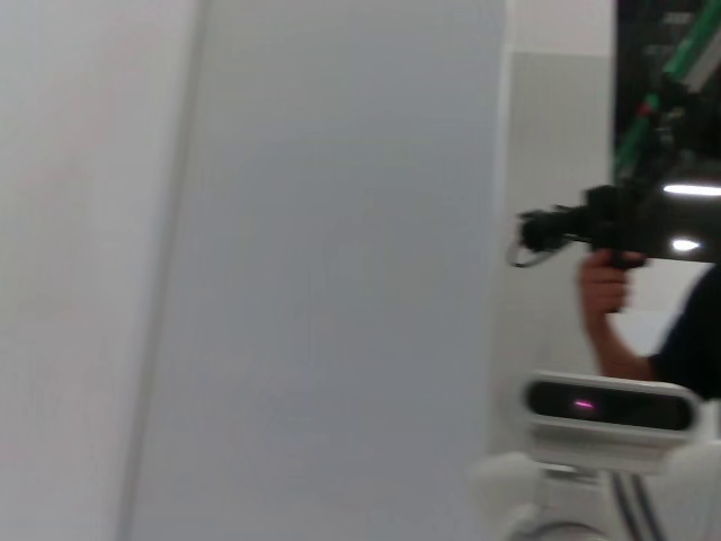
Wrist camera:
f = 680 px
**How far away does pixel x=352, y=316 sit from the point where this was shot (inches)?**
The distance from the camera to pixel x=352, y=316 is 30.9 in.

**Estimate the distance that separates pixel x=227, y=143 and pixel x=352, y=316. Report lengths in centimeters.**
Taking depth into account, pixel x=227, y=143 and pixel x=352, y=316 are 26.7 cm apart.

